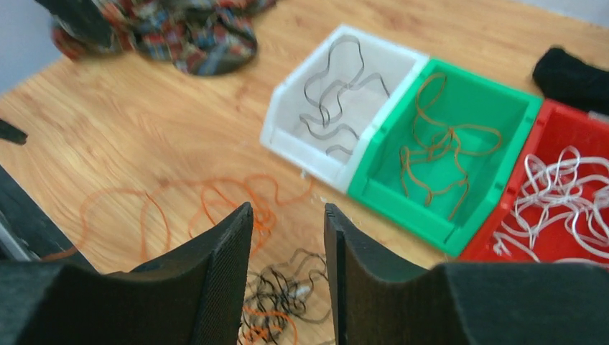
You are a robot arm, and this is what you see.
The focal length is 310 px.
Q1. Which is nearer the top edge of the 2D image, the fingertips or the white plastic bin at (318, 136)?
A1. the white plastic bin at (318, 136)

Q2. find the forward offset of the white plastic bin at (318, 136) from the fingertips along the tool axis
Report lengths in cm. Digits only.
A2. 20.8

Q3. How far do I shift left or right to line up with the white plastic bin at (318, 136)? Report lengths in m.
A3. right 0.027

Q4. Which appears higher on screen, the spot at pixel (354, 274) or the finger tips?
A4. the finger tips

